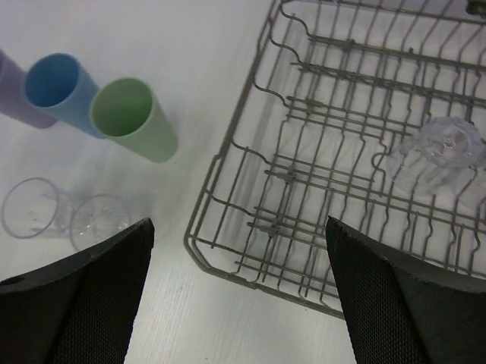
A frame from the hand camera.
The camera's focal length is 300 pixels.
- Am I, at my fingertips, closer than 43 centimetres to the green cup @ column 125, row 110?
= yes
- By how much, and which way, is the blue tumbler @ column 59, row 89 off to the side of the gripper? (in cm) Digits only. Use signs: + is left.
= +27.4
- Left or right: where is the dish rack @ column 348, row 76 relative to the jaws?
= right
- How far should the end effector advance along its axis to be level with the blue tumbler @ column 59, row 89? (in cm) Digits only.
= 32.1
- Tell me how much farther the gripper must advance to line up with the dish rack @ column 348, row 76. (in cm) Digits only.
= 36.0
